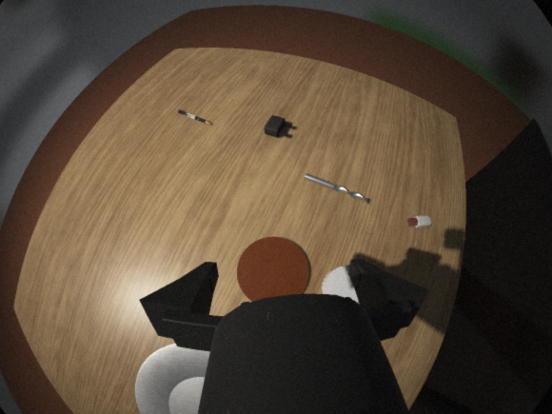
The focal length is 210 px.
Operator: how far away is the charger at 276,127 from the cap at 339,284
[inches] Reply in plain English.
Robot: It comes to 10.2 inches.
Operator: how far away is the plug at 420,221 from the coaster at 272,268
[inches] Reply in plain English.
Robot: It comes to 9.2 inches.
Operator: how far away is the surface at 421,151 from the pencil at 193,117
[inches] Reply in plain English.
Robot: It comes to 18.0 inches.
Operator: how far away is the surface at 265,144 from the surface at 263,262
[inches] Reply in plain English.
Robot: It comes to 7.7 inches.
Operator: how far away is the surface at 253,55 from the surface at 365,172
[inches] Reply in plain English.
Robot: It comes to 17.6 inches.
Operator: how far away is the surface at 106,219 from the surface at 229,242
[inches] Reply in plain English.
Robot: It comes to 10.2 inches.
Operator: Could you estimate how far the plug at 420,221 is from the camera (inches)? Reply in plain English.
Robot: Depth: 10.5 inches.
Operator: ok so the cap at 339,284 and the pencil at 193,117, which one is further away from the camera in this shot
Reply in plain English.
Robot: The pencil is the more distant one.
